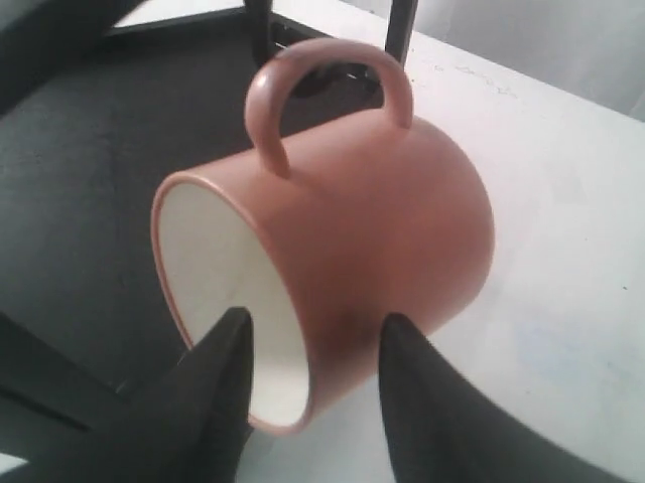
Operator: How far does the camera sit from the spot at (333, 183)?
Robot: The spot at (333, 183) sits about 5.2 inches away.
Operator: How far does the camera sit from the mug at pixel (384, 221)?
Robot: The mug at pixel (384, 221) sits about 5.2 inches away.
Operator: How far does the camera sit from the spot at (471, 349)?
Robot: The spot at (471, 349) sits about 14.9 inches away.
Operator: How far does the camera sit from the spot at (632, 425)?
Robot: The spot at (632, 425) sits about 13.7 inches away.
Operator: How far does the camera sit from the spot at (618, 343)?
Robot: The spot at (618, 343) sits about 15.0 inches away.
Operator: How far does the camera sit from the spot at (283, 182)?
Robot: The spot at (283, 182) sits about 5.1 inches away.
